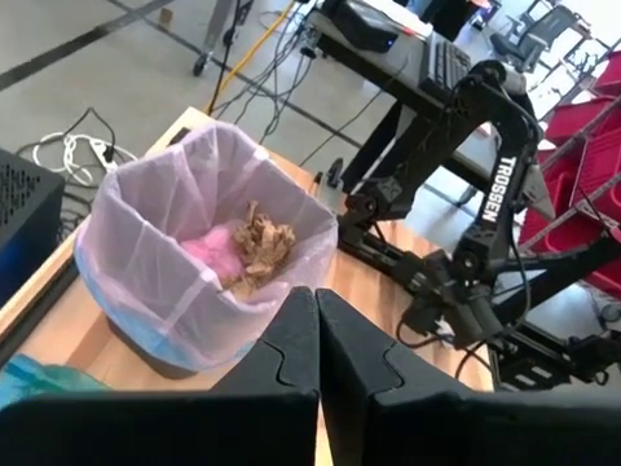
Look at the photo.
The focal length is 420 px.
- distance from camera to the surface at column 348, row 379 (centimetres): 7.3
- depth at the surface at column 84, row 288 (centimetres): 53.9
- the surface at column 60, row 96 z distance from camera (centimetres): 181.7
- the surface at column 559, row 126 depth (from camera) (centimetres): 250.5
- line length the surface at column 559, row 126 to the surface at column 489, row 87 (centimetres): 229.2
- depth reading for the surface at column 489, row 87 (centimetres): 59.0
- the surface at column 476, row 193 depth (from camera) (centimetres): 314.2
